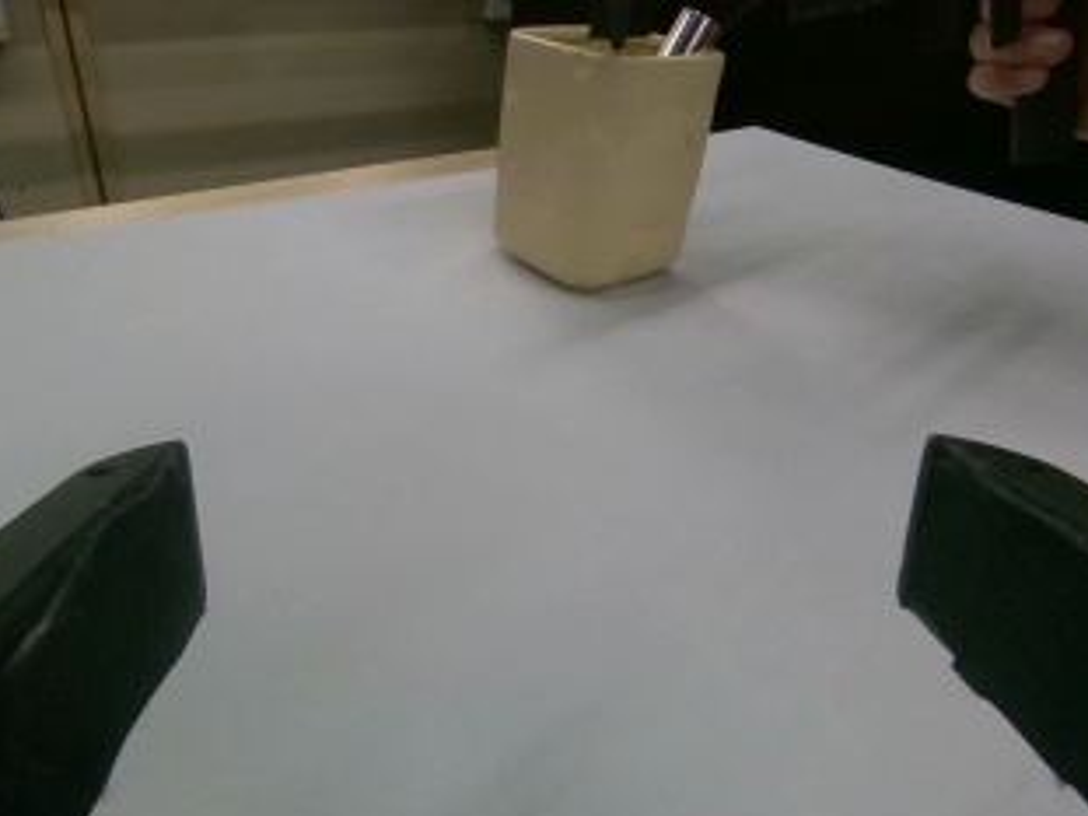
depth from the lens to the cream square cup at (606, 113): 32 centimetres
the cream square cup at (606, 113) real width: 10 centimetres
